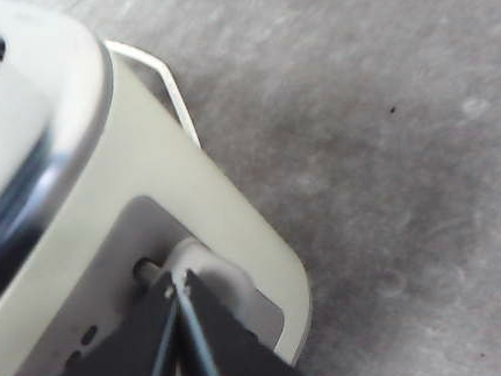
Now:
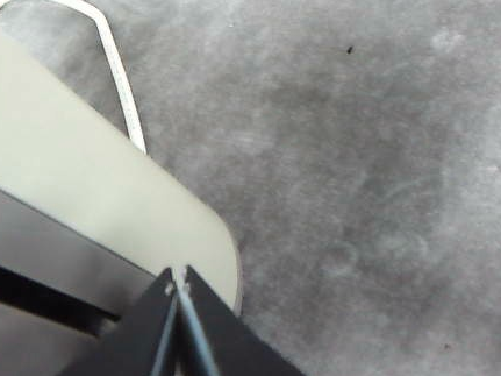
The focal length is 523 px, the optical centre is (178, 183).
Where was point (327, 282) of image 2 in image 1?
[380, 302]
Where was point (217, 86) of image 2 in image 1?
[276, 135]
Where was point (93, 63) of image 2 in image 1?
hidden
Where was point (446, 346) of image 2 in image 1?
[482, 355]
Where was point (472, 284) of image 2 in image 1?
out of view
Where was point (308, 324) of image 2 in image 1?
[365, 336]
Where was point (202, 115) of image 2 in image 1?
[263, 159]
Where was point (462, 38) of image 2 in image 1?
[488, 106]
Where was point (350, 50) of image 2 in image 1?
[393, 110]
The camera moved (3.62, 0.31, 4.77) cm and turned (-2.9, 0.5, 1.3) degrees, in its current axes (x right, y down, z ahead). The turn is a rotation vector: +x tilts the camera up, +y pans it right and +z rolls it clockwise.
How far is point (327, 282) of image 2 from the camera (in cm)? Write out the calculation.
Same point in image 1: (380, 302)
Lens distortion: small
Corrected for the turn = (380, 302) rotated by (2.9, -0.5, -1.3) degrees = (375, 270)
Parallax in x = 375 - 327 = 48 px
Pixels from centre = 375 - 178 = 197 px
Depth = (focal length * move right - pixels from centre * move ahead) / parallax = (523 * 3.62 - 197 * 4.77) / 48 = (1893.26 - 939.69) / 48 = 953.57 / 48 = 19.9 cm
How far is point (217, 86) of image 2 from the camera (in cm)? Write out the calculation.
Same point in image 1: (276, 135)
Lens distortion: small
Corrected for the turn = (276, 135) rotated by (2.9, -0.5, -1.3) degrees = (270, 106)
Parallax in x = 270 - 217 = 53 px
Pixels from centre = 270 - 178 = 92 px
Depth = (focal length * move right - pixels from centre * move ahead) / parallax = (523 * 3.62 - 92 * 4.77) / 53 = (1893.26 - 438.84) / 53 = 1454.42 / 53 = 27.4 cm
